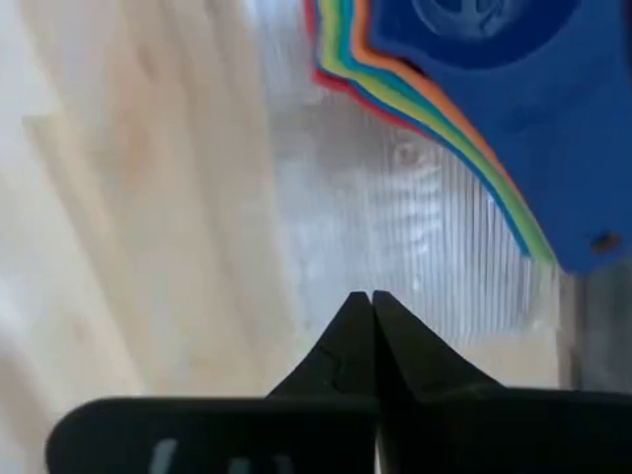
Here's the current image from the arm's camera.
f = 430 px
closer to camera (point (493, 25) vs point (603, 339)):
point (493, 25)
larger camera distance point (599, 263) or point (166, 307):
point (166, 307)
closest to lens, point (357, 242) or point (578, 121):
point (578, 121)
